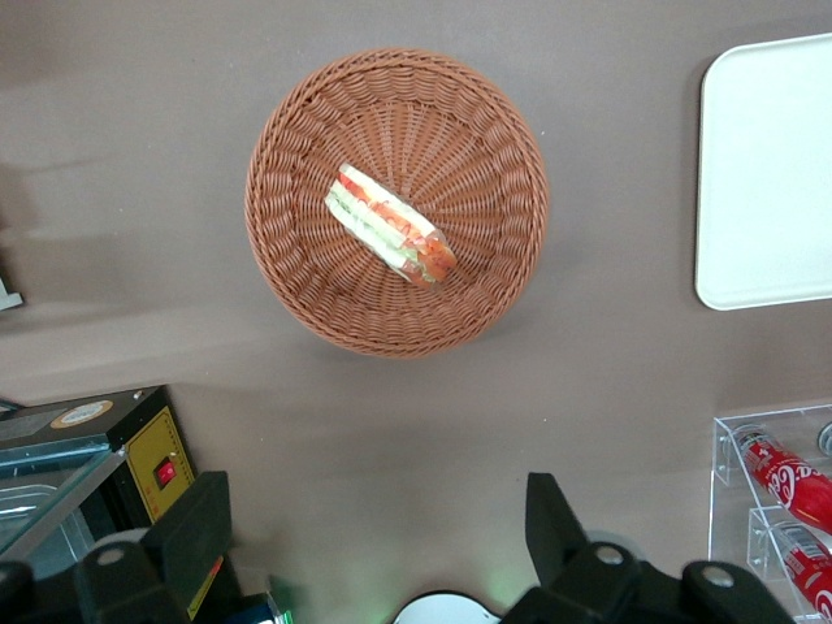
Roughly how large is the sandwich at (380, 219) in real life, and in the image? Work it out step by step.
Physical size ~ 14.4 cm
Edge pixels: (334, 181), (446, 274)
Size in the image = sqrt((446 - 334)**2 + (274 - 181)**2) = 146 px
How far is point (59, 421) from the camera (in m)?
0.545
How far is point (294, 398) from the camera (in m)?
0.611
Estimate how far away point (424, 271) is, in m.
0.456
